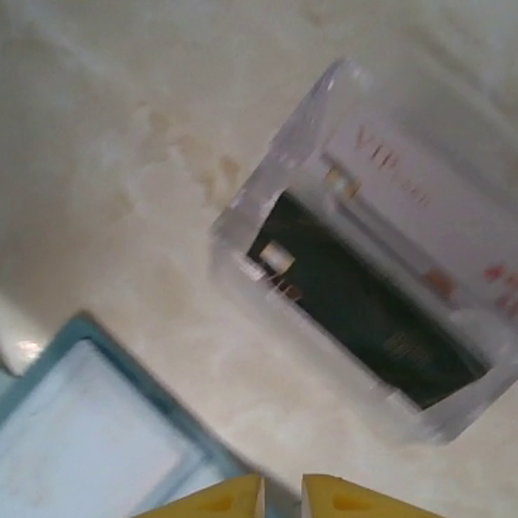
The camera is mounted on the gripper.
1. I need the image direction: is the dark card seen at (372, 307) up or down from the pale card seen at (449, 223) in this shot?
down
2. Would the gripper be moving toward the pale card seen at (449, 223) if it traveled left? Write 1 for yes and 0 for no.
0
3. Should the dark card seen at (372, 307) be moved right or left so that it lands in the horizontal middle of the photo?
left
